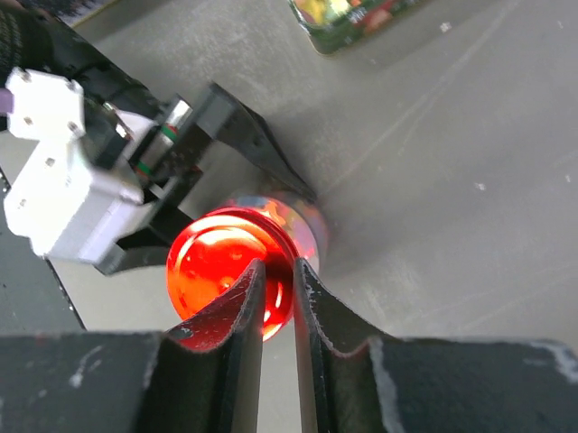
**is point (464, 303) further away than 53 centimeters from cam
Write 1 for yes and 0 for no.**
0

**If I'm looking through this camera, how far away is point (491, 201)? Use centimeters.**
25.0 centimeters

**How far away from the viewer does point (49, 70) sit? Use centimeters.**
18.2 centimeters

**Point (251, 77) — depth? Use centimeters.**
27.8 centimeters

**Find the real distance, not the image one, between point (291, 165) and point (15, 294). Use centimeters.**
31.5 centimeters

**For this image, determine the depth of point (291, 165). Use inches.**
11.0 inches

